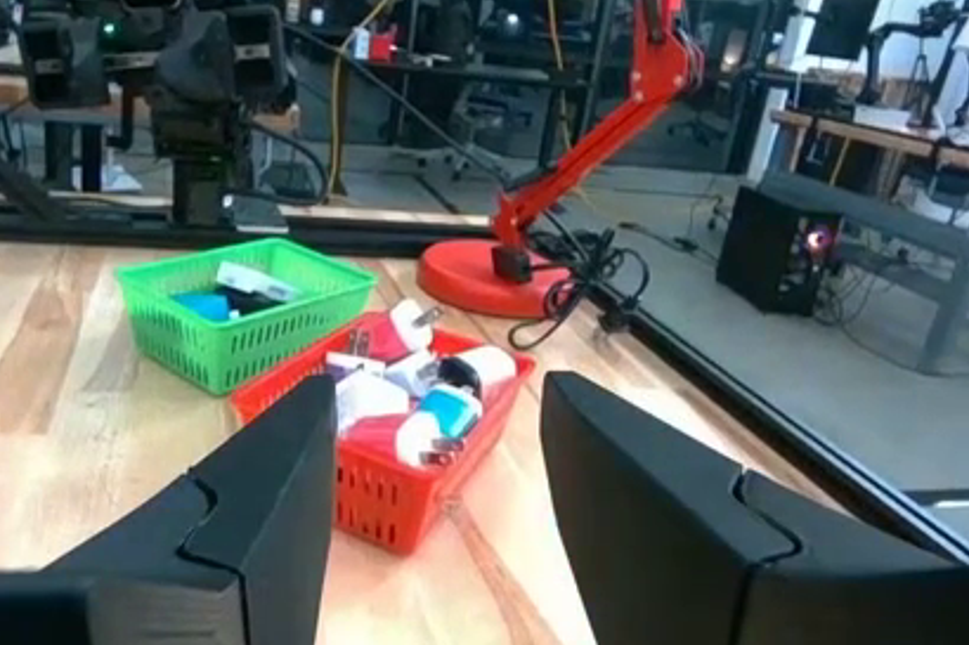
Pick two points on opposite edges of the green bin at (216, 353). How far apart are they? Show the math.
Physical size ≈ 16.1 cm
Edges: (136, 338), (370, 291)
Size in the image = √((370 - 136)² + (338 - 291)²) = 239 px
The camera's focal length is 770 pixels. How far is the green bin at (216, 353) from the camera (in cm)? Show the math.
Depth = focal length × physical size / size in the image = 770 × 16.1 / 239 = 51.9 cm
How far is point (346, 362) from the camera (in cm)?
42.4
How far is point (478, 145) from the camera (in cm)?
482.6
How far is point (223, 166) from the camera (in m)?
0.728
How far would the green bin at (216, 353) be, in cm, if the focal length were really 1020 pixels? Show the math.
Depth = focal length × physical size / size in the image = 1020 × 16.1 / 239 = 68.7 cm
